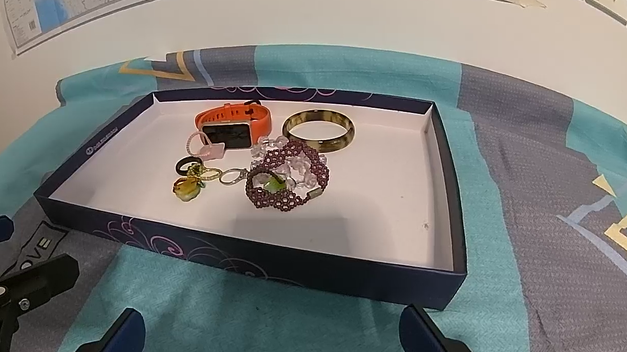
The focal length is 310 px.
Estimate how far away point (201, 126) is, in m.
0.246
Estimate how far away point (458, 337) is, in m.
0.125
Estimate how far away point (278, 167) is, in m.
0.220
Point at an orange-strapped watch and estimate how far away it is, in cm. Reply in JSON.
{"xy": [236, 126], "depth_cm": 24.3}
